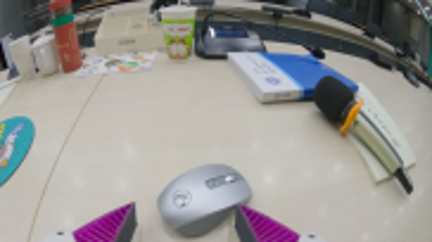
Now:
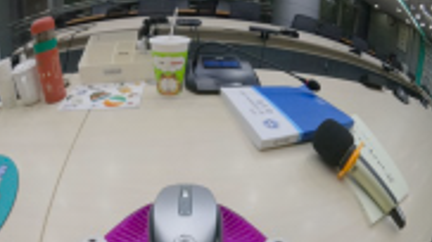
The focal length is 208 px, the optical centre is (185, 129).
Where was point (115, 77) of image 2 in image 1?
[129, 46]
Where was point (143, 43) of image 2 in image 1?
[155, 16]
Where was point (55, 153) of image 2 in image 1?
[71, 109]
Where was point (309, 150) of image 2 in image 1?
[312, 107]
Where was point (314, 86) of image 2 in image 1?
[319, 54]
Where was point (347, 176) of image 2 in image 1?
[350, 133]
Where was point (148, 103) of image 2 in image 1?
[159, 66]
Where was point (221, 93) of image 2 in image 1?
[228, 57]
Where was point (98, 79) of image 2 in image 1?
[113, 50]
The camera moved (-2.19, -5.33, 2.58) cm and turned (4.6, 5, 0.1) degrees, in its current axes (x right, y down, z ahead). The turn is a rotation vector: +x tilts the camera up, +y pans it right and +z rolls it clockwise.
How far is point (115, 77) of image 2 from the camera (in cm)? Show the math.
Same point in image 1: (129, 46)
Lens distortion: too large to triangulate
Depth by eye ≈ 54.5 cm
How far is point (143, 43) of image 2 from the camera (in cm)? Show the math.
Same point in image 1: (155, 16)
Lens distortion: too large to triangulate
Depth by eye ≈ 56.0 cm
